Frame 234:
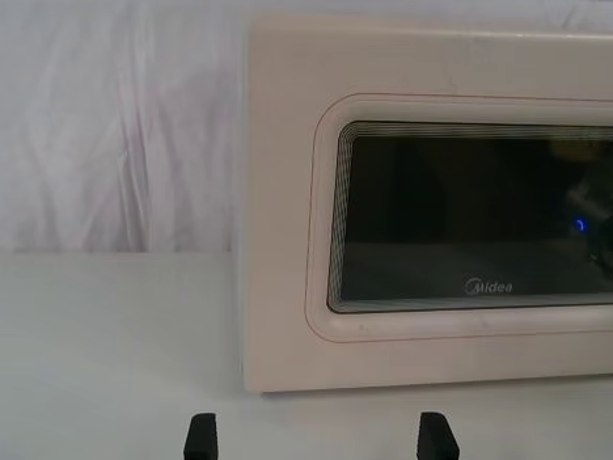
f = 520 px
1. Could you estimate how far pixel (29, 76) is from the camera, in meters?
0.598
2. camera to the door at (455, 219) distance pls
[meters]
0.339
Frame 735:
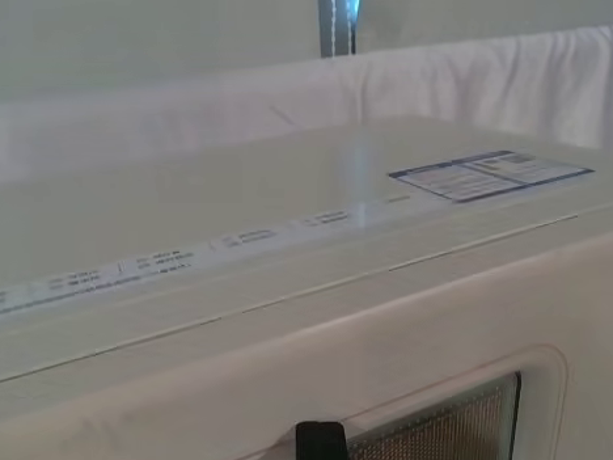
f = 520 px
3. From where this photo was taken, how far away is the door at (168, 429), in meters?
0.157
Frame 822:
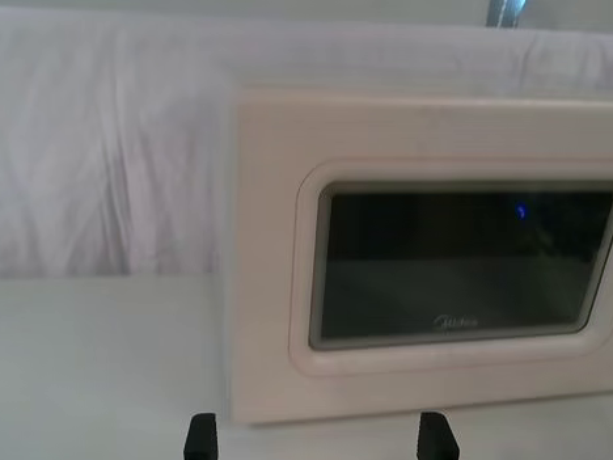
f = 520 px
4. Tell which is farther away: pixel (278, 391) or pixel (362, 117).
pixel (278, 391)
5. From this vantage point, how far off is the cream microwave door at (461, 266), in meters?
0.375
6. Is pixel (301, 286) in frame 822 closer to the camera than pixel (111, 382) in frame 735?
no
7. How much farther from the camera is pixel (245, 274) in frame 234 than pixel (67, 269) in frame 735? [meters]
0.104
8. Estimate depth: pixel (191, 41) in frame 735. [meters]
0.713
